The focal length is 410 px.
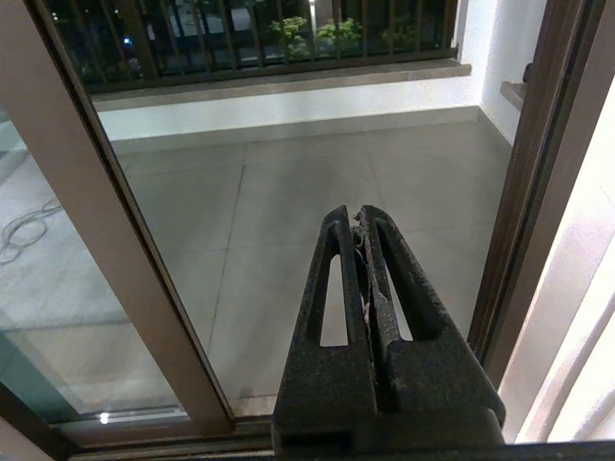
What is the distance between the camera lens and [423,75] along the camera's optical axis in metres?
2.148

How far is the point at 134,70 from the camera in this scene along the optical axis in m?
2.261

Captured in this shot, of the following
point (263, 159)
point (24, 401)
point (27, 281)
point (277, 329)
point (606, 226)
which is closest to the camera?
point (606, 226)

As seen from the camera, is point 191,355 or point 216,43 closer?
point 191,355

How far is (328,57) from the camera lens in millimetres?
2247

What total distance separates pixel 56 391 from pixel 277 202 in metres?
1.059

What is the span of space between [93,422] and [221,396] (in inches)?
13.69

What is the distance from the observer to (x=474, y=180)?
177.2 centimetres

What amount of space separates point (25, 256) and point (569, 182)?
31.07 inches

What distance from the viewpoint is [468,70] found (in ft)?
6.965

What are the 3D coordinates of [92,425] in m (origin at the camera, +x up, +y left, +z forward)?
(-0.489, 0.537, 1.048)

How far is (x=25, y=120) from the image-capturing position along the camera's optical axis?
1.666 feet

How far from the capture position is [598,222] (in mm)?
496

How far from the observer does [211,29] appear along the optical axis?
2138 millimetres

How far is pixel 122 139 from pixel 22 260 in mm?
1788

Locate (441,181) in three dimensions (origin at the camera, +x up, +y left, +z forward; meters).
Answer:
(0.214, -0.587, 1.788)

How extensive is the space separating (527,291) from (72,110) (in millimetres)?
704

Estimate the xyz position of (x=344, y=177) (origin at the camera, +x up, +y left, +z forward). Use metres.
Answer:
(0.242, -0.170, 1.871)

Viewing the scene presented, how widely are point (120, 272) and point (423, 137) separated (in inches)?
66.86

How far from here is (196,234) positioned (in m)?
1.687

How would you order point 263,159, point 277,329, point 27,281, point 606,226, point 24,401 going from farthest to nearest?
point 263,159, point 277,329, point 24,401, point 27,281, point 606,226

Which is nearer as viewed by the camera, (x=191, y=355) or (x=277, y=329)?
(x=191, y=355)
